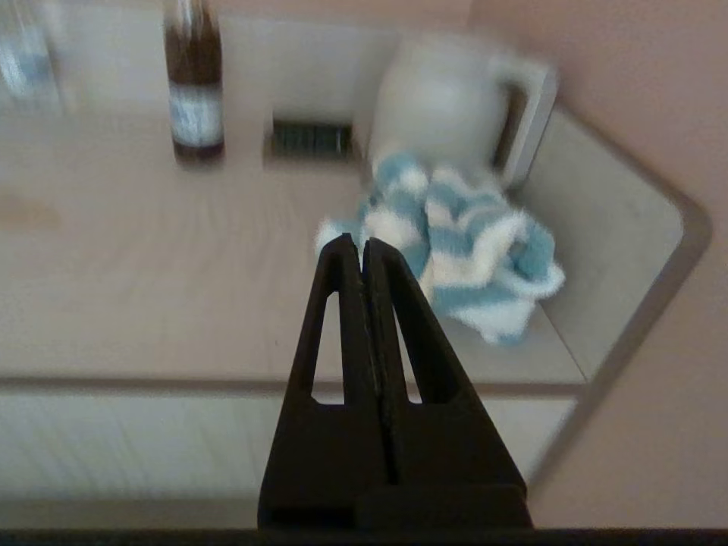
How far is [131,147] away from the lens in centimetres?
60.7

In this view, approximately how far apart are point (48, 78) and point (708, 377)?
796mm

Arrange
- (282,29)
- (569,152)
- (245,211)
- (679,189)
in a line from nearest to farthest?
(679,189)
(569,152)
(245,211)
(282,29)

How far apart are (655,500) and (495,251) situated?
21.3 cm

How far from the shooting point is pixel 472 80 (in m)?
0.46

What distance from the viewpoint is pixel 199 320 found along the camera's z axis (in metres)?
0.40

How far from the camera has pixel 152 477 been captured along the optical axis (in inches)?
16.10

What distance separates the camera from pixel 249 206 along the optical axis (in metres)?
0.54

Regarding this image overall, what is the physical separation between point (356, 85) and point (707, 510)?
2.087 ft

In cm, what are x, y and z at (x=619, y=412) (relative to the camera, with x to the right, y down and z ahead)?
(19.9, 10.9, 39.5)

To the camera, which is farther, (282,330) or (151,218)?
(151,218)

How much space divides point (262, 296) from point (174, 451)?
0.485ft

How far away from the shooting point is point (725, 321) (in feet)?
1.02

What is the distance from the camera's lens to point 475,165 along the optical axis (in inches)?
19.74

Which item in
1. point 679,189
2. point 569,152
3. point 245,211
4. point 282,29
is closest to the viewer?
point 679,189

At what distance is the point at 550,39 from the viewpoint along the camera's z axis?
489 mm

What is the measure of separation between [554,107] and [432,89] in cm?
11.0

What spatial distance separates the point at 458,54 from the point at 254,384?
1.106 feet

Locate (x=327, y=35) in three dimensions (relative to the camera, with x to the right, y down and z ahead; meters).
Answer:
(-0.053, -0.335, 0.685)

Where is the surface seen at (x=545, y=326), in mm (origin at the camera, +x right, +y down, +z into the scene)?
(157, 47, 439)

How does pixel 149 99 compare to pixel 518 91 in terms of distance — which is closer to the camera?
pixel 518 91

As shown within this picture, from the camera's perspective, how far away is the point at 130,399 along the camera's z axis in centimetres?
34.5

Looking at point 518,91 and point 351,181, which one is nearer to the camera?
point 518,91
